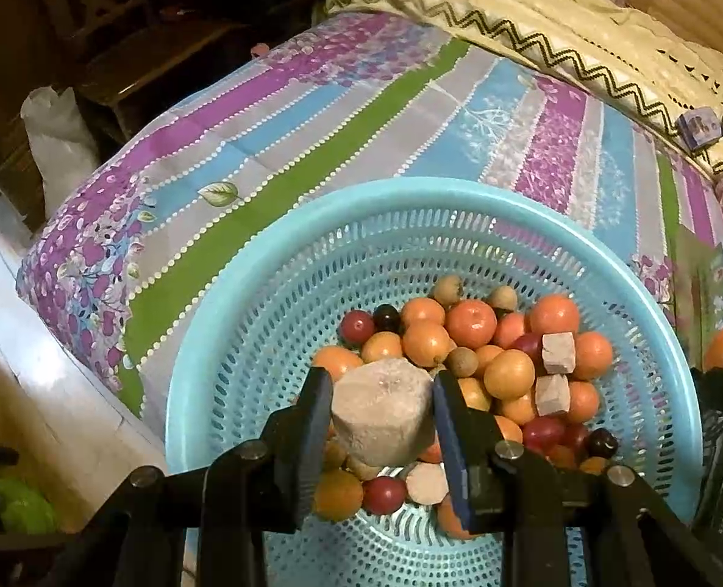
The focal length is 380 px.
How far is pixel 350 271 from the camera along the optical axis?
285 millimetres

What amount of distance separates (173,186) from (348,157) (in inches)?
7.95

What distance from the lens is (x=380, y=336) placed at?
0.935 ft

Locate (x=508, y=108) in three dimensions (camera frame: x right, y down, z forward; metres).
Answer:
(0.228, -0.293, 0.507)

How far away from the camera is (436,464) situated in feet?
0.800

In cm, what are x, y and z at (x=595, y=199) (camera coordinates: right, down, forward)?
(31.6, -12.8, 42.5)

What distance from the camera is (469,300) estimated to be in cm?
31.0

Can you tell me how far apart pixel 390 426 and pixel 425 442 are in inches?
0.66

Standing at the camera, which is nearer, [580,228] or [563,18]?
[580,228]

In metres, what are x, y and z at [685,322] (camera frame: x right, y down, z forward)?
(0.377, 0.037, 0.315)

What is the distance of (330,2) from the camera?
0.740 metres

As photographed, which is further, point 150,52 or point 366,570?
point 150,52

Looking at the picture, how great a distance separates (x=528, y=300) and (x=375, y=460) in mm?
242

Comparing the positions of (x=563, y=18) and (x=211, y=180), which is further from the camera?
(x=563, y=18)

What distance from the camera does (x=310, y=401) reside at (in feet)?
0.323

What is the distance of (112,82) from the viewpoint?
2.143 ft

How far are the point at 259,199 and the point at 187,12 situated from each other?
962mm

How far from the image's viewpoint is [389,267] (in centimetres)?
29.9

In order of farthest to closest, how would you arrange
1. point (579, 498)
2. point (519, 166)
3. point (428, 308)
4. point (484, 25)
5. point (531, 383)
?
point (484, 25) → point (519, 166) → point (428, 308) → point (531, 383) → point (579, 498)

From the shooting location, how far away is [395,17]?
64.4 cm

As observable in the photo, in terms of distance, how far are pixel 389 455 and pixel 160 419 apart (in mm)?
238

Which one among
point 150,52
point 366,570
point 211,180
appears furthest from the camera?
point 150,52

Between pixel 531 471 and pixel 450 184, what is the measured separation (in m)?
0.239
